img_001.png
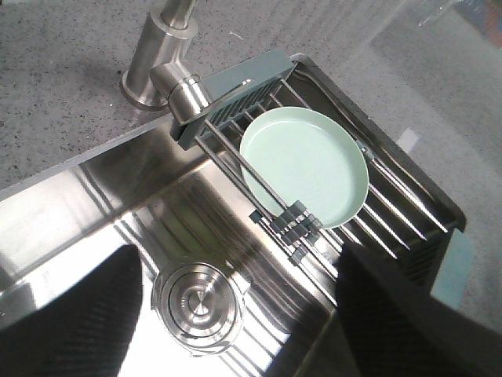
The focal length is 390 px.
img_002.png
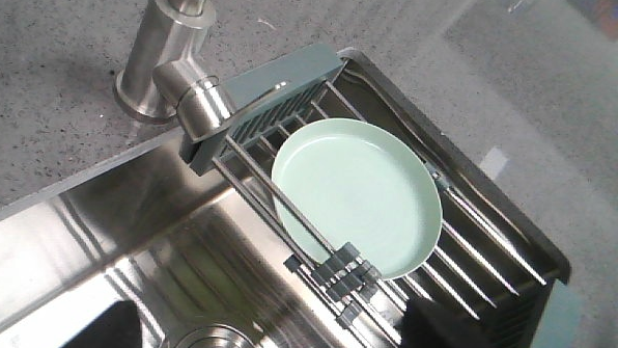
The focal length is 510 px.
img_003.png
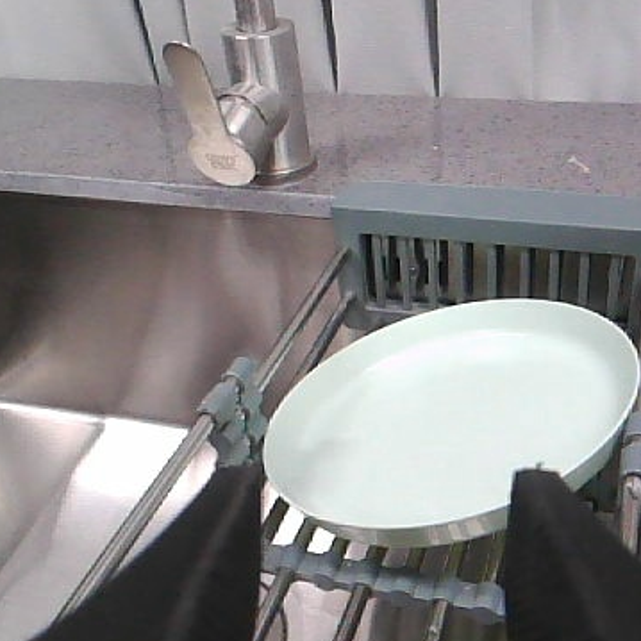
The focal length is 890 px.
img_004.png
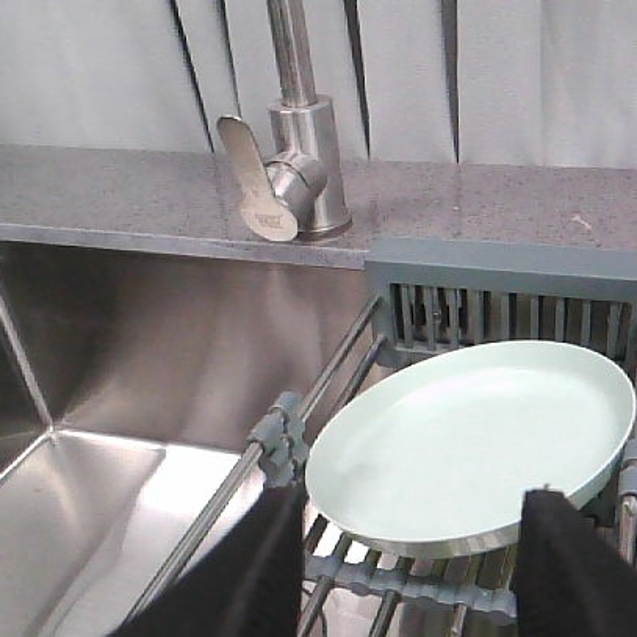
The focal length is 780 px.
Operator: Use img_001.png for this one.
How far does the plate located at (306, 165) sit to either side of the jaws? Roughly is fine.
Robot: right: 10 centimetres
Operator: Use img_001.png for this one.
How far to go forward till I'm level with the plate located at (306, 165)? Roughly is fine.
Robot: 42 centimetres
